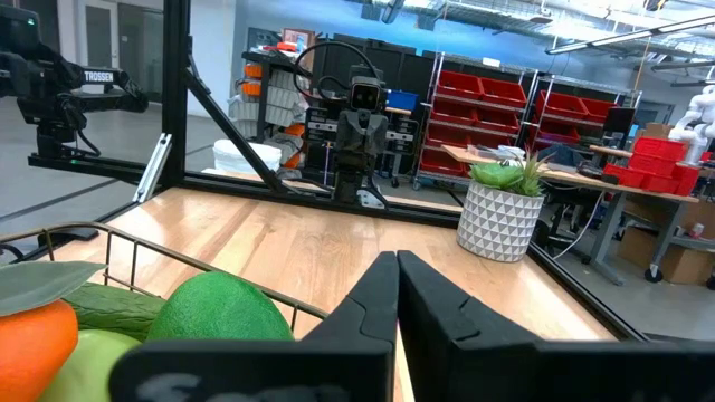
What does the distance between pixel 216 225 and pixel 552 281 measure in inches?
22.29

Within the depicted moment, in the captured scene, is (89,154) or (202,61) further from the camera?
(202,61)

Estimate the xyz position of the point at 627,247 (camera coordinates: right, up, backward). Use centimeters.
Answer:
(242.8, -40.2, -323.9)

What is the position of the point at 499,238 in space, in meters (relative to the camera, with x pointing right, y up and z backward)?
(0.246, -0.062, -0.629)

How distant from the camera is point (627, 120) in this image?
365.7 cm

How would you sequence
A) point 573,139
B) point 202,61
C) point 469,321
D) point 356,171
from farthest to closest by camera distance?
point 202,61
point 573,139
point 356,171
point 469,321

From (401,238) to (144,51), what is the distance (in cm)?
559.3

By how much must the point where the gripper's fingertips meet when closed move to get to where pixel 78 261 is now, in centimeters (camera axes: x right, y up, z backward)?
(-11.9, -0.4, -2.9)

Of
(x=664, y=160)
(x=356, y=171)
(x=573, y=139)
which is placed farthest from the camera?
(x=573, y=139)

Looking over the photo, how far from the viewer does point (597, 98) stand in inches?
177.64

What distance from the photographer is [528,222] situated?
626 mm

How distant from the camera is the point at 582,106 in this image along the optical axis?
13.503ft

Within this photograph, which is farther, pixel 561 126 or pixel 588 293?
pixel 561 126

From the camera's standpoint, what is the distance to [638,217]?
3.02m

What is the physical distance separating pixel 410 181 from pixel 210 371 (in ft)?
14.91

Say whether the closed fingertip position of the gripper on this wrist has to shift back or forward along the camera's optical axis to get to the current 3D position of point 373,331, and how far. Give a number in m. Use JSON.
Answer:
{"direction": "back", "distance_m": 0.049}

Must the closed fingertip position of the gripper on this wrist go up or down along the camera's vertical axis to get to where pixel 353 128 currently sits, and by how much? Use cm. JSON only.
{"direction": "up", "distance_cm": 12.9}

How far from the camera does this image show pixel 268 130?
2.82m

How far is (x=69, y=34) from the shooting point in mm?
4741

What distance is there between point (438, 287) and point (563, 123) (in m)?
4.81

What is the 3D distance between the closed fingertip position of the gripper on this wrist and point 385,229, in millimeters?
601

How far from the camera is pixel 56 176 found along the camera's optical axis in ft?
9.59

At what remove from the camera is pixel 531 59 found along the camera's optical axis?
5.15 m

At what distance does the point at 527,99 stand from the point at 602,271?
212.6 cm

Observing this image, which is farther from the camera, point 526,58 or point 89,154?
point 526,58

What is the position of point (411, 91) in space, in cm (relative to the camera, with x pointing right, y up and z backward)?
(63.4, 135.3, -435.5)

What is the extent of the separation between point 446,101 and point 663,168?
7.469 ft
